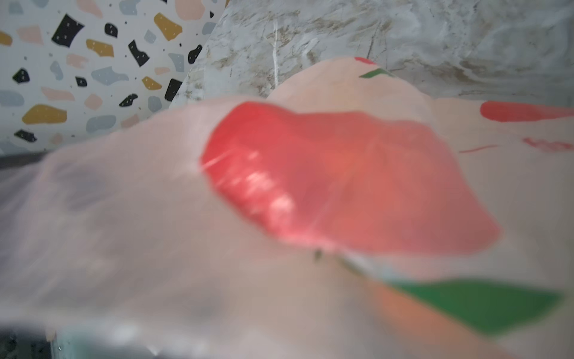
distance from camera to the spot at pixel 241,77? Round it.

About 37 centimetres

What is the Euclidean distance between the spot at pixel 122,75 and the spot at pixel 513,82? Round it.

About 63 centimetres

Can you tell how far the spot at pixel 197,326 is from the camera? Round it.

About 7 centimetres

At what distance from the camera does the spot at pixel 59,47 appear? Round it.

About 36 centimetres

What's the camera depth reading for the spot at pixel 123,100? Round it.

About 46 centimetres

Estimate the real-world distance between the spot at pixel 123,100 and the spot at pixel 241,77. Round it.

About 31 centimetres

